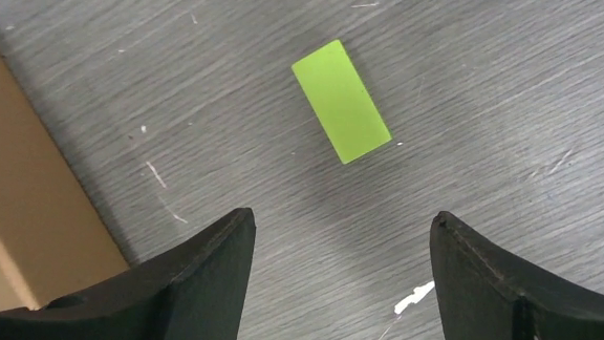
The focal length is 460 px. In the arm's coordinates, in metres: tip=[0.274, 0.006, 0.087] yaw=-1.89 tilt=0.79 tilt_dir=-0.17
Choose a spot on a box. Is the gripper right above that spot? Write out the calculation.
Box: pixel (12, 246)
Spot straight below the gripper: (364, 186)
Error right in the image ≈ -0.142 m
Error up in the image ≈ -0.020 m
Image right, in the arm's axes = (cos(yaw), sin(yaw)) = (cos(-1.89), sin(-1.89)) = (-0.314, -0.949)
Image up, in the arm's axes = (-sin(yaw), cos(yaw)) = (0.949, -0.314)
Move = error right × image right + error up × image up = -0.142 × (-0.314, -0.949) + (-0.020) × (0.949, -0.314) = (0.026, 0.141) m
Target = tip + move = (0.274, 0.006) + (0.026, 0.141) = (0.300, 0.147) m
Length of the move = √(0.026² + 0.141²) = 0.143 m
Lined up (within 0.02 m)? 0.143 ≥ 0.02, so no
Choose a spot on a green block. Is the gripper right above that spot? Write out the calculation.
Green block: pixel (329, 81)
Spot straight below the gripper: (364, 186)
Error right in the image ≈ -0.013 m
Error up in the image ≈ 0.051 m
Image right, in the arm's axes = (cos(yaw), sin(yaw)) = (cos(-1.89), sin(-1.89)) = (-0.314, -0.949)
Image up, in the arm's axes = (-sin(yaw), cos(yaw)) = (0.949, -0.314)
Move = error right × image right + error up × image up = -0.013 × (-0.314, -0.949) + 0.051 × (0.949, -0.314) = (0.052, -0.004) m
Target = tip + move = (0.274, 0.006) + (0.052, -0.004) = (0.326, 0.002) m
Length of the move = √(0.052² + (-0.004)²) = 0.052 m
Lined up (within 0.02 m)? 0.052 ≥ 0.02, so no
